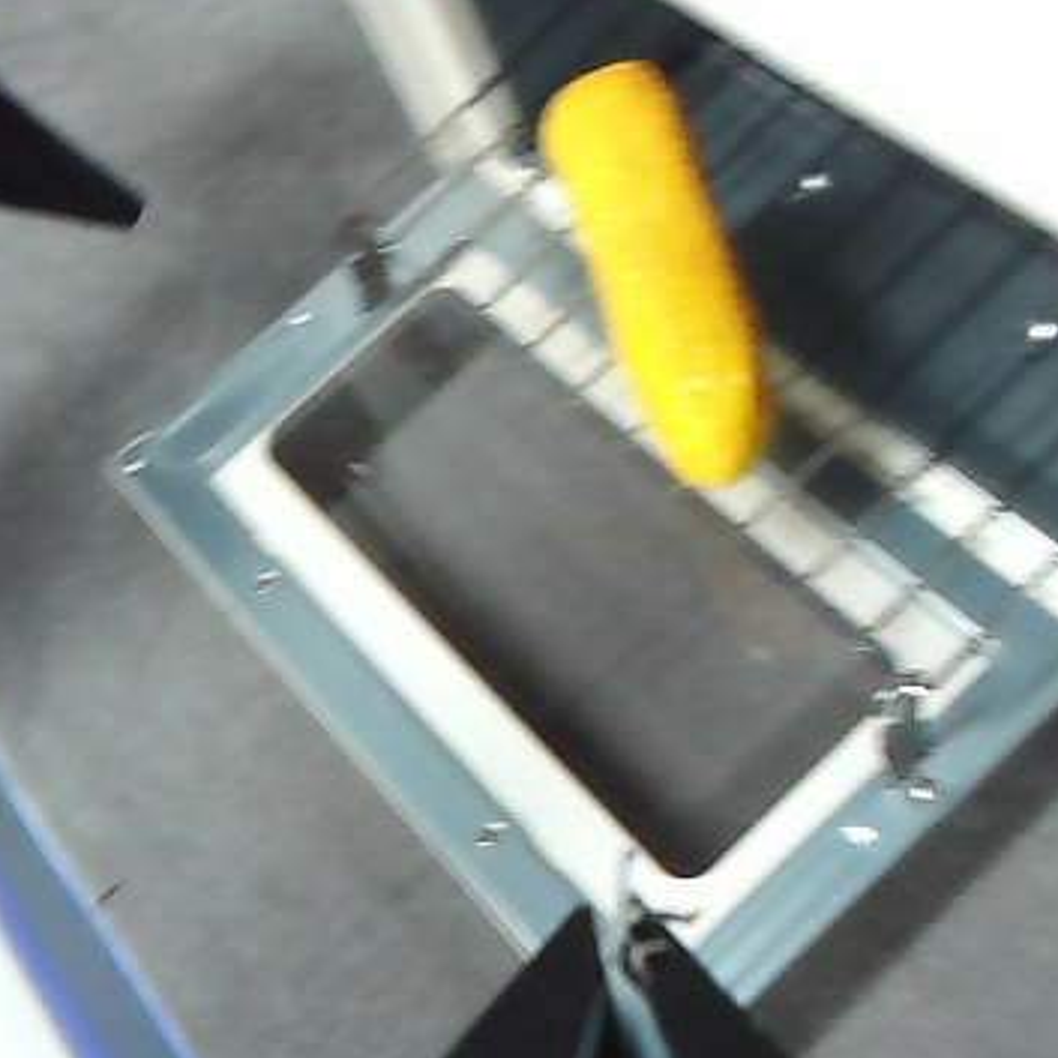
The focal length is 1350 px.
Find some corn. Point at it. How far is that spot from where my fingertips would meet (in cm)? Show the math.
Where the fingertips would meet: at (616, 939), depth ≈ 13.4 cm
Corn: at (615, 142), depth ≈ 36.6 cm
Forward = object depth - fingertip depth = 36.6 - 13.4 = 23.2 cm
Right of the fingertips ≈ 0.0 cm
Down from the fingertips ≈ -17.1 cm
Total distance = √(forward² + right² + down²) = √(23.2² + 0.0² + (-17.1)²) = 28.8 cm
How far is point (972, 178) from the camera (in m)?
0.233
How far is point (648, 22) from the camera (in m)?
0.477
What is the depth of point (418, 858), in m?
0.431
